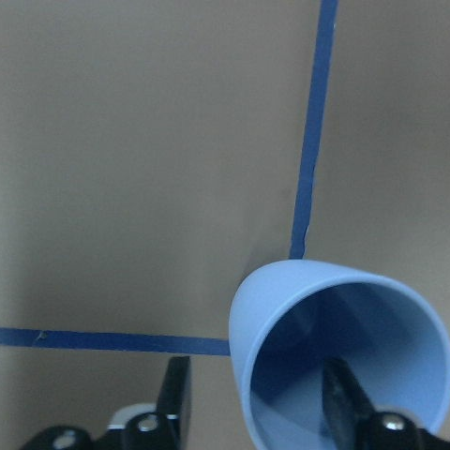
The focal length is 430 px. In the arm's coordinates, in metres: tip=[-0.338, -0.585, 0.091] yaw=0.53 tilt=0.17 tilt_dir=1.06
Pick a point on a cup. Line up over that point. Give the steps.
Cup: at (301, 311)
Where the gripper would land: (221, 320)
Error right in the picture ≈ 0.047 m
Error up in the picture ≈ 0.004 m
Picture right, in the arm's axes = (cos(yaw), sin(yaw)) = (cos(0.53), sin(0.53)) = (0.863, 0.506)
Picture up, in the arm's axes = (-sin(yaw), cos(yaw)) = (-0.506, 0.863)
Move = error right × picture right + error up × picture up = 0.047 × (0.863, 0.506) + 0.004 × (-0.506, 0.863) = (0.039, 0.027) m
Goal = tip + move = (-0.338, -0.585) + (0.039, 0.027) = (-0.299, -0.558) m
Length of the move = √(0.039² + 0.027²) = 0.047 m
Lined up to begin with (within 0.02 m)? 0.047 ≥ 0.02, so no
